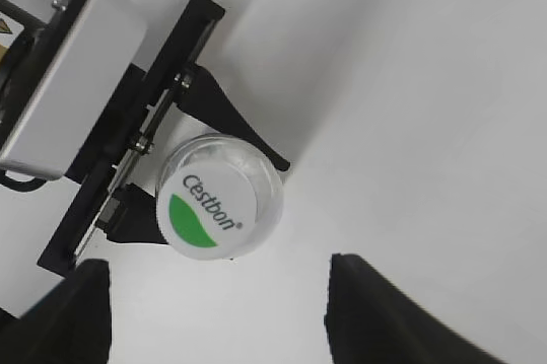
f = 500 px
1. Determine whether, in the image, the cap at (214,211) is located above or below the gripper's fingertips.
Above.
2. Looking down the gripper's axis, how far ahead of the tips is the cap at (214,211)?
2.8 centimeters.
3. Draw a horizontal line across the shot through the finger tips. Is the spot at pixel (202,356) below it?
Yes.
